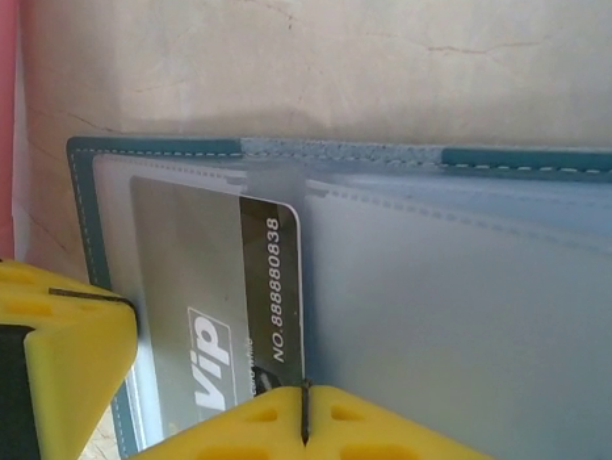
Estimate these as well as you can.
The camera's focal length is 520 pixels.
**Question:** camera-to-spot at (113, 208) minus camera-to-spot at (578, 142)? Measure in mm.
**Answer:** 52 millimetres.

**Question:** Tell me the distance from the viewpoint to the spot at (469, 299). Measure in mm.
**Answer:** 89 millimetres.

**Question:** Is the spot at (381, 216) out past 61 millimetres from the camera? (yes/no)
**Answer:** Yes.

**Question:** distance the spot at (485, 141) and the spot at (578, 142)
Measure in mm.
**Answer:** 14 millimetres.

**Question:** Depth estimate for the spot at (260, 350), please. Measure in mm.
**Answer:** 107 millimetres.

**Question:** does the spot at (485, 141) sit closer to the lens than the spot at (229, 256) does
(yes/no)
**Answer:** Yes.

**Question:** Compute the norm of the vector from the spot at (381, 216) to the spot at (469, 299). Measure in mm.
**Answer:** 21 millimetres.

